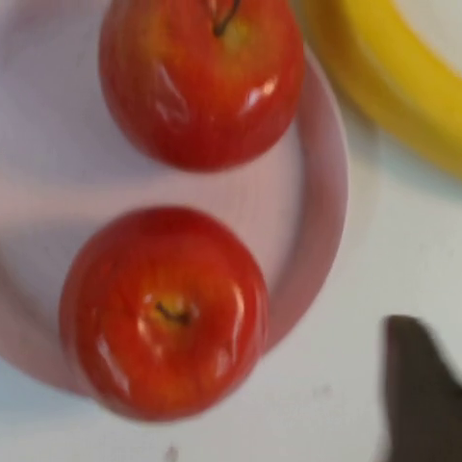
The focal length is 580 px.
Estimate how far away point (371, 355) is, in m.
0.290
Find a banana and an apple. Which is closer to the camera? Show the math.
Banana: at (402, 87), depth ~ 26.2 cm
Apple: at (201, 76), depth ~ 20.6 cm
Depths: 20.6 < 26.2
Closer: apple
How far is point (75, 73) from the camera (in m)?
0.278
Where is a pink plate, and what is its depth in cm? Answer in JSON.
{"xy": [56, 172], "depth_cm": 27.6}
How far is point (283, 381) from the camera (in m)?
0.282
